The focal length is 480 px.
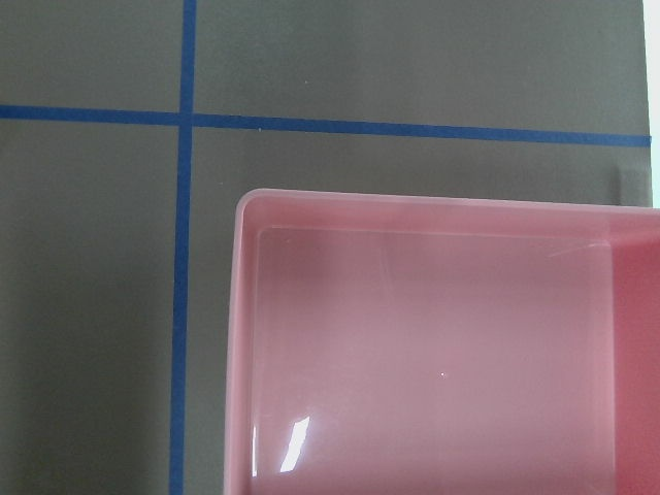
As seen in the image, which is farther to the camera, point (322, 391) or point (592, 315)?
point (592, 315)

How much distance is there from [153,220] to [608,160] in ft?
1.27

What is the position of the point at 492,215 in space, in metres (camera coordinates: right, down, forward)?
(0.108, -0.021, 0.319)

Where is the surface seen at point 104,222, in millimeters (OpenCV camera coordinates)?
(-170, -18, 357)

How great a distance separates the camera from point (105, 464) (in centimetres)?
34.7

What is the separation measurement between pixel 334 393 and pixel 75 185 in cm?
25.1

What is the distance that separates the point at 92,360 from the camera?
35.0 centimetres

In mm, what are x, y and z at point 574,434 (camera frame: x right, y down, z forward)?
(202, 157, 395)

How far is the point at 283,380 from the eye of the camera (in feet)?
1.20

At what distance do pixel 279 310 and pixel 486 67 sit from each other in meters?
0.27

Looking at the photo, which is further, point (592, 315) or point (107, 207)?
point (592, 315)

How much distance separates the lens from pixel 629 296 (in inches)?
15.49

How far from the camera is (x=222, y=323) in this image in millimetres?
365

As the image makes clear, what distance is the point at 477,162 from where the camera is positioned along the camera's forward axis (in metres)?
0.40

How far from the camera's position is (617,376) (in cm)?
40.1

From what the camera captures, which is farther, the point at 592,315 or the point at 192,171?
the point at 592,315

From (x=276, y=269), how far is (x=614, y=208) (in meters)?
0.24

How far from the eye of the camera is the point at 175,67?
0.37 metres

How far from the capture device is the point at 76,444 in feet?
1.13

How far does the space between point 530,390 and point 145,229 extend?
33.2 cm

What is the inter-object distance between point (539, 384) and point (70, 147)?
0.41 meters
